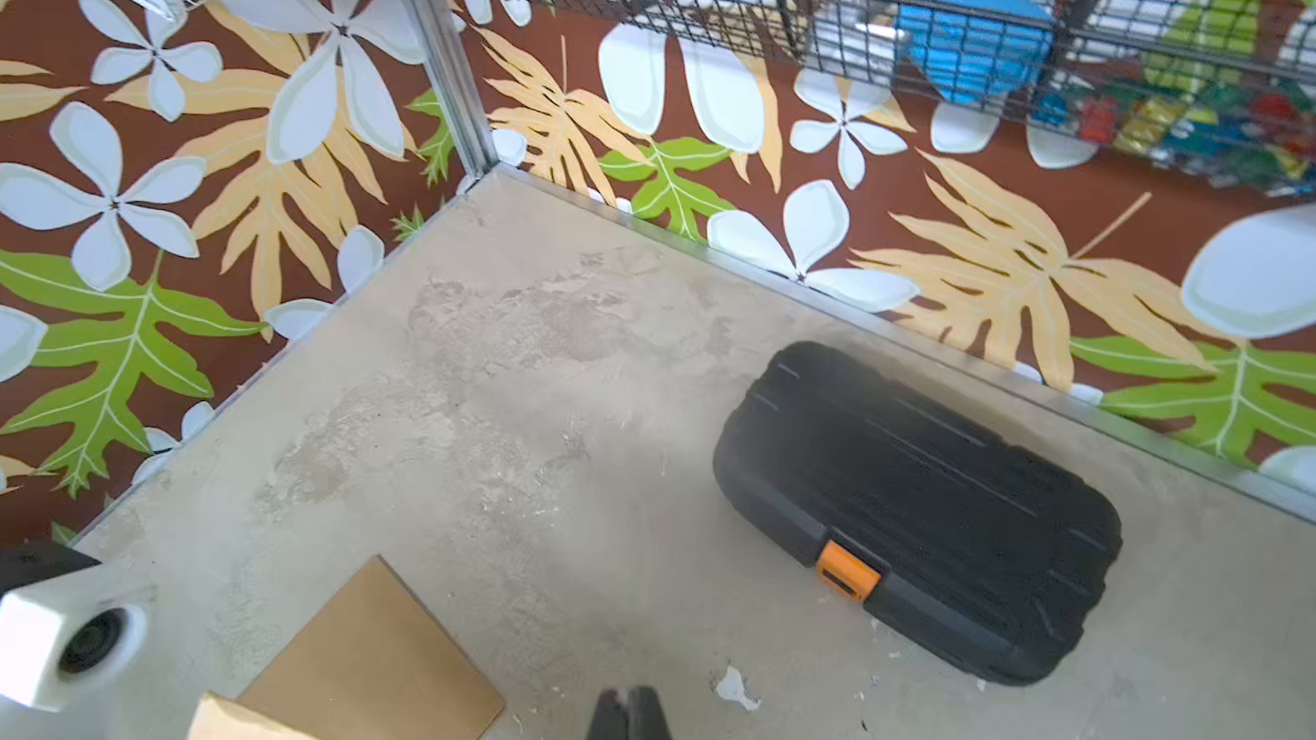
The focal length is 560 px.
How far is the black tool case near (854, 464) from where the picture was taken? That's 40.3 cm.
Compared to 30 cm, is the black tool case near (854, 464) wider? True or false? False.
